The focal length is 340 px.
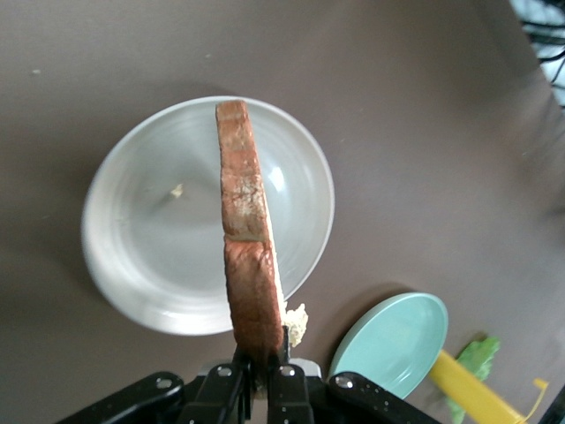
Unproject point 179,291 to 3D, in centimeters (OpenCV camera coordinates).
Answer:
(-9.2, 6.6, 29.7)

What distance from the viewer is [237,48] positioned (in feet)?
0.835

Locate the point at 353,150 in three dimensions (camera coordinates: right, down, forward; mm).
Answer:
(68, -64, 340)

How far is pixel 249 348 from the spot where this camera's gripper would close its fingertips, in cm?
3.5

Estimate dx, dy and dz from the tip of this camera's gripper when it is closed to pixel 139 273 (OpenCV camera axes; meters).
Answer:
(-0.107, -0.016, 0.109)

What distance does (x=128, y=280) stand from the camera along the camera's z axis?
0.268 m

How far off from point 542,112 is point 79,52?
553 mm

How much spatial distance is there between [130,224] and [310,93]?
18.3 cm

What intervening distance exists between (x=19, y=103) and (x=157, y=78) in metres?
0.083

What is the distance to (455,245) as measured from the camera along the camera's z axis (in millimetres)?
487

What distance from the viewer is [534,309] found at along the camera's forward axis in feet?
2.343

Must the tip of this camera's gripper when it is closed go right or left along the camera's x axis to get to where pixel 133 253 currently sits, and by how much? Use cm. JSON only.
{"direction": "left", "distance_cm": 10.8}

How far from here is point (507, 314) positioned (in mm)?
655

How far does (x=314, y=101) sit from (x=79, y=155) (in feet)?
0.619

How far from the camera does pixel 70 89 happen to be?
216 millimetres

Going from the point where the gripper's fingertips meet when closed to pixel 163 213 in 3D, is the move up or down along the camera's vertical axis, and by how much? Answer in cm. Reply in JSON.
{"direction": "up", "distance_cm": 6.4}

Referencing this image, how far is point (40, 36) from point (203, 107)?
0.101m

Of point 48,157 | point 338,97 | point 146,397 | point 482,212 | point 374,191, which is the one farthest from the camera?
point 482,212

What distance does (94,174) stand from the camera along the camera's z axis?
0.239 m

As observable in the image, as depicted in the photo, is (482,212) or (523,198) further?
(523,198)

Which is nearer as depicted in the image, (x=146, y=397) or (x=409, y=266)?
(x=146, y=397)

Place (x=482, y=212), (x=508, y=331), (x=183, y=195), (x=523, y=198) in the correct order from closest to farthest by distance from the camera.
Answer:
(x=183, y=195), (x=482, y=212), (x=523, y=198), (x=508, y=331)

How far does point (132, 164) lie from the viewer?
9.47 inches

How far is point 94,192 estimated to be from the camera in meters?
0.230

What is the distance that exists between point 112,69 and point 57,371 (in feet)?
0.789

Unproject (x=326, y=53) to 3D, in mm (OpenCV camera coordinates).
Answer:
(35, -138, 289)

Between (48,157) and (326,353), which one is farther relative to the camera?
(326,353)
